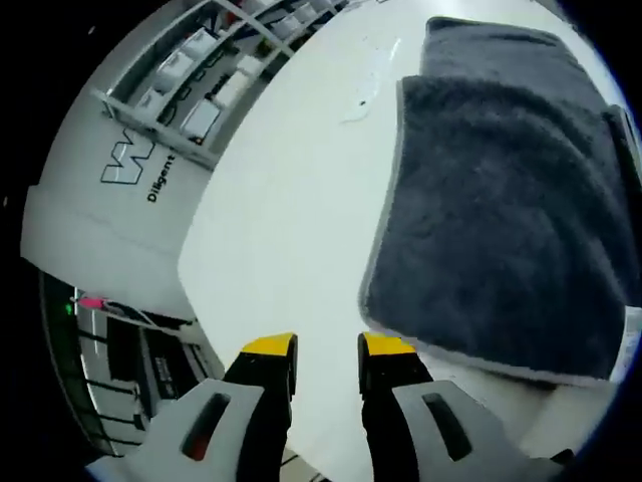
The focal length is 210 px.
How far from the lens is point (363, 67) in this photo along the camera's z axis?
13.03 inches

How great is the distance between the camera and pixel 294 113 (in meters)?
0.423

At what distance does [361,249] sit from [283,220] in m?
0.143

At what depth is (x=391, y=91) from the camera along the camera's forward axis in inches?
10.24

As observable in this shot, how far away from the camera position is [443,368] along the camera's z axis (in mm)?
130

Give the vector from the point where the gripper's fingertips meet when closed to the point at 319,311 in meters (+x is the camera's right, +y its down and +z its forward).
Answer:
(-0.003, 0.027, 0.099)

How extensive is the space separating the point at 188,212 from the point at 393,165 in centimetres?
244.6

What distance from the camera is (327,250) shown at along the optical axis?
0.797 ft

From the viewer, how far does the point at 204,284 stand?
43.5 centimetres

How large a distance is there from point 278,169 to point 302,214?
139 millimetres

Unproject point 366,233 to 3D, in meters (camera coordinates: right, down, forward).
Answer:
(0.043, -0.007, 0.218)

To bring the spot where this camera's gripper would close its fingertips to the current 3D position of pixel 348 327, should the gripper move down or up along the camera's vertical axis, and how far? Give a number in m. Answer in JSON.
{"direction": "down", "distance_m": 0.035}

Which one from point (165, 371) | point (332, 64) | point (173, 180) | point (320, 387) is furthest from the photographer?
point (173, 180)

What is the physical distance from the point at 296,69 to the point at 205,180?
1975 mm

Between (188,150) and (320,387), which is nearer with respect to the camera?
(320,387)

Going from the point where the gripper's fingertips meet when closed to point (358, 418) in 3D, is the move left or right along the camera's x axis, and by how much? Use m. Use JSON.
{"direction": "right", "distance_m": 0.036}

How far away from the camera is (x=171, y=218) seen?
1.894 meters

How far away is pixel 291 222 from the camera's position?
0.299 metres

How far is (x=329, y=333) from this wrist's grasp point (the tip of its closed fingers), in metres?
0.095

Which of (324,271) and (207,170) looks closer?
(324,271)

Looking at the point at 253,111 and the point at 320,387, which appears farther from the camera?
the point at 253,111

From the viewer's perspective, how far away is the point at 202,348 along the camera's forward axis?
1667mm

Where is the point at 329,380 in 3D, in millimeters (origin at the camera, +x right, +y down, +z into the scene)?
(5, 145, 187)

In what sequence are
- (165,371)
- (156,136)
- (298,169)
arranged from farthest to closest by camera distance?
(156,136) > (165,371) > (298,169)

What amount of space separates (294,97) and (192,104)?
7.415 feet

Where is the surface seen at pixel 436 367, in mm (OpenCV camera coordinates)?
(91, 103, 134)

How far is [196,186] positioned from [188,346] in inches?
67.74
